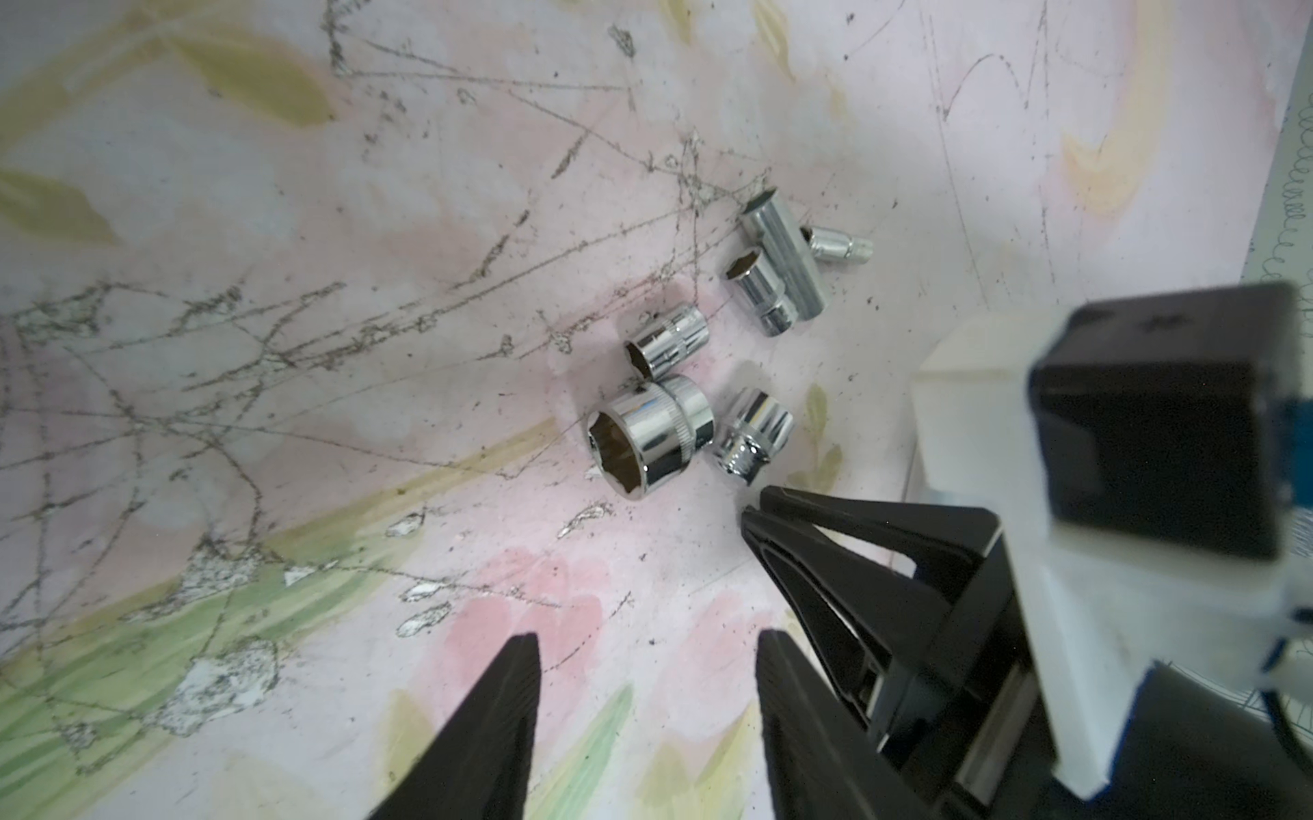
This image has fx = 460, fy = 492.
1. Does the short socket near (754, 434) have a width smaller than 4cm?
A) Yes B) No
A)
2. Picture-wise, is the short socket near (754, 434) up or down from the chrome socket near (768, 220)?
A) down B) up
A)
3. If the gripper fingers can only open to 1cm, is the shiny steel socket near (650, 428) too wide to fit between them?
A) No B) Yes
B)
